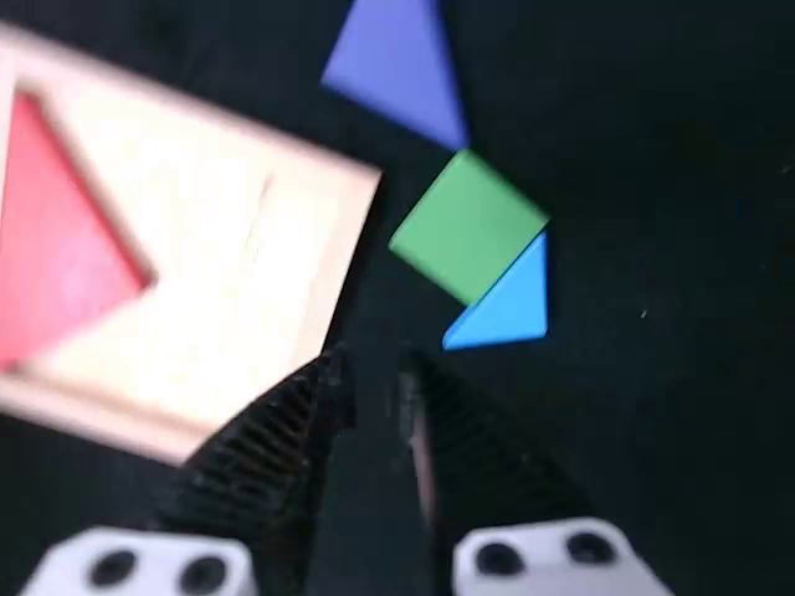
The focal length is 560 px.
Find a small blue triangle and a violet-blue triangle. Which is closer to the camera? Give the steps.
Small blue triangle: at (507, 306), depth ≈ 19.3 cm
Violet-blue triangle: at (395, 62), depth ≈ 17.2 cm
Comparison: 17.2 < 19.3
Closer to the camera: violet-blue triangle
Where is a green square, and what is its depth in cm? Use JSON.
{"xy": [467, 226], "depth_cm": 18.4}
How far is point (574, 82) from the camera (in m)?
0.173
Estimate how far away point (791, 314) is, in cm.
19.7
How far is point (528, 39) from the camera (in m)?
0.170
